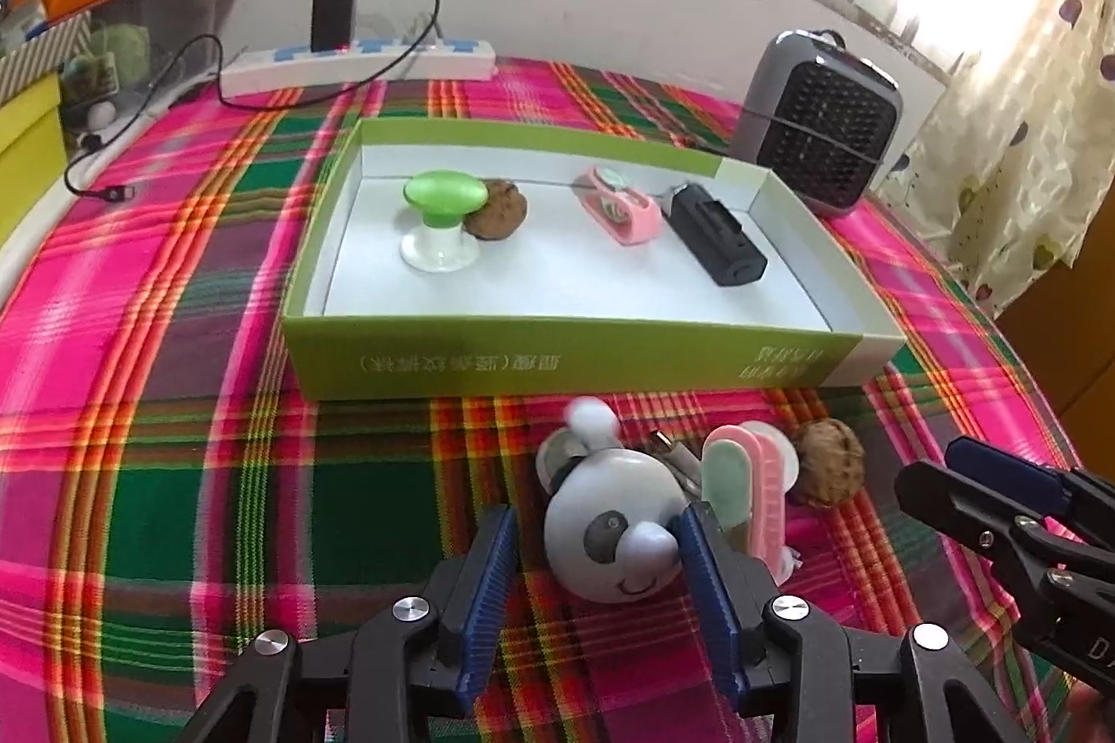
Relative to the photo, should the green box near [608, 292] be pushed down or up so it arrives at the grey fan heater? Up.
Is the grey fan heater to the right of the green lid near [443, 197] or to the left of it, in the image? Right.
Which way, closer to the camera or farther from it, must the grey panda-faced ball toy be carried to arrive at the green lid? Farther.
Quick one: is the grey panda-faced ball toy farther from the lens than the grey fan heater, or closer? Closer.
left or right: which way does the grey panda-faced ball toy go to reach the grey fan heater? Right.
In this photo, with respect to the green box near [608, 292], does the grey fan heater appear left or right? Right.
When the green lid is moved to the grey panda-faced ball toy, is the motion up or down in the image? Down.
